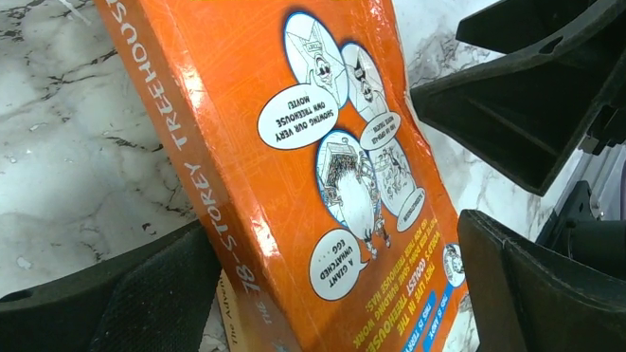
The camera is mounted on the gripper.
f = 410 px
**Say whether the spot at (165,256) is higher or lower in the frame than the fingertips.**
lower

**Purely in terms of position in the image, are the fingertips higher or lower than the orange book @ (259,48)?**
lower

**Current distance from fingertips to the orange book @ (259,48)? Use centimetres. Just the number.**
6.4

